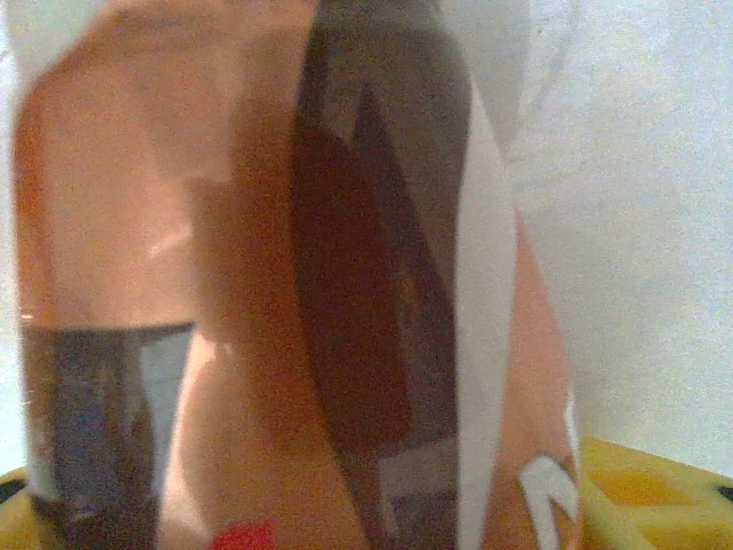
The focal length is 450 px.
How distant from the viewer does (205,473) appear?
4.0cm

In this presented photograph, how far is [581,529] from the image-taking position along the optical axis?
58 mm

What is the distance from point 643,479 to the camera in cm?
6.8

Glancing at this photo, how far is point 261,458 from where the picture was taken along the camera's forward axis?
0.041m

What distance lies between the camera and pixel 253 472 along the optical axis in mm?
40
